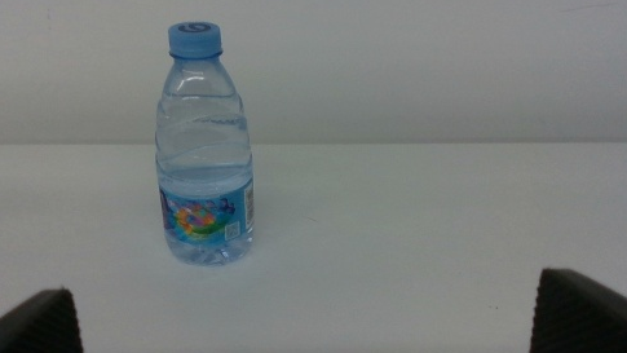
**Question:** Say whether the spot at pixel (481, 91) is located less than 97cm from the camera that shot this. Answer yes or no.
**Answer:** Yes

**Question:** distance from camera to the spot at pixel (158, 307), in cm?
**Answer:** 38.1cm

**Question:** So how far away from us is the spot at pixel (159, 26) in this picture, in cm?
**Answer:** 57.9cm

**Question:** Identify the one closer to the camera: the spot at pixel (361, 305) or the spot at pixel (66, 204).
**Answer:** The spot at pixel (361, 305)

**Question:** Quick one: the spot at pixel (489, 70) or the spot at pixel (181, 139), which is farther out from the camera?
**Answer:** The spot at pixel (489, 70)

